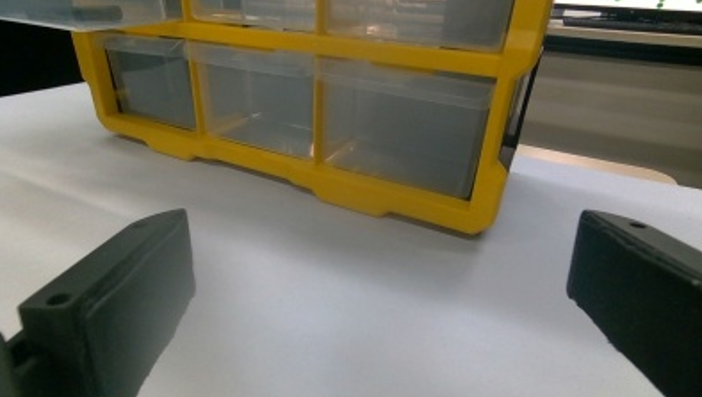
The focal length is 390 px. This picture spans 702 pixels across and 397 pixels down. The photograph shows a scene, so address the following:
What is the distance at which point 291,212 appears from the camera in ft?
0.93

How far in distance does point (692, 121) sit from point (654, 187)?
105.9 centimetres

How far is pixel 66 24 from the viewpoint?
24.2 cm

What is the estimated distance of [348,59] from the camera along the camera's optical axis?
25.2 centimetres

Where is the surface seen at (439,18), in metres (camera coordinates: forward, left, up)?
(0.223, -0.051, 0.104)

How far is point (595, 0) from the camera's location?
4.279ft

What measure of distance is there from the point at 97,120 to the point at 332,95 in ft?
1.06

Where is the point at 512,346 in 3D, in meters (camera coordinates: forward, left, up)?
(0.186, -0.077, -0.071)

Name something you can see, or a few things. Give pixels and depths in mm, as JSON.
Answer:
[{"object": "organizer", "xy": [396, 203], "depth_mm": 272}]

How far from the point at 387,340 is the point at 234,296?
84 millimetres

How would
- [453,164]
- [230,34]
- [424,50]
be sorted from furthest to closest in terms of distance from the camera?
[230,34], [453,164], [424,50]

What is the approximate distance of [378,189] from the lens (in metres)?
0.27

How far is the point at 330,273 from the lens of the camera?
0.743 feet

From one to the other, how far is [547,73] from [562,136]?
20.7 centimetres

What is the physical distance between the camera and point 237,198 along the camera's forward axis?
297 mm

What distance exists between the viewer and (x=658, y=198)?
0.33 meters

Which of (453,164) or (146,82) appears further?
(146,82)

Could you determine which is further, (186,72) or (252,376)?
(186,72)
